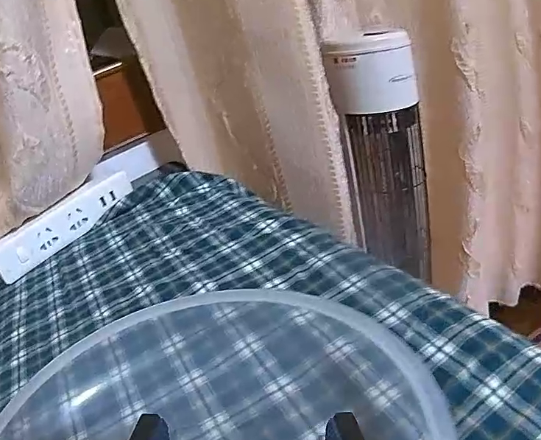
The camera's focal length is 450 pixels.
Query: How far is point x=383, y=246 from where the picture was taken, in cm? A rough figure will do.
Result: 67 centimetres or so.
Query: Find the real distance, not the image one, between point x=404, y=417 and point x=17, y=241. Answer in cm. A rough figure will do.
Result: Around 42 centimetres.
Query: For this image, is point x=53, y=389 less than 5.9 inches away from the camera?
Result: no
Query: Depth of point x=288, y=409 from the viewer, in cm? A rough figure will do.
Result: Point x=288, y=409 sits about 21 centimetres away.
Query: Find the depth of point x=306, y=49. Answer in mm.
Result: Estimated at 491 millimetres.
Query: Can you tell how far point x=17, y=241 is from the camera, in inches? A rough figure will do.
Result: Roughly 17 inches.
